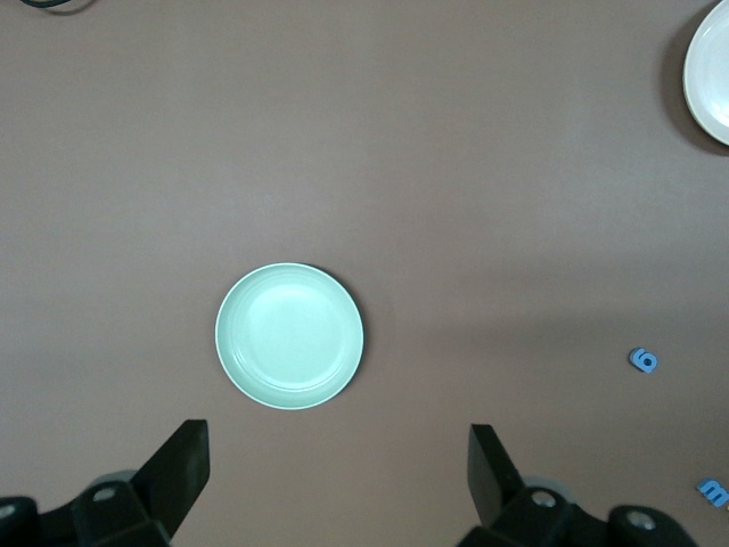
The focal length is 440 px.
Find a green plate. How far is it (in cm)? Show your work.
Pixel: (289, 333)
Endpoints: (215, 336), (362, 336)
Size in pixels = 362 - 215 = 147 px
Actual size ≈ 19.8 cm
Distance = focal length · actual size / size in pixels = 440 · 19.8 / 147 = 59.3 cm
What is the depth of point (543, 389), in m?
0.602
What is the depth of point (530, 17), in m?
0.562
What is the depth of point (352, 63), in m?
0.576
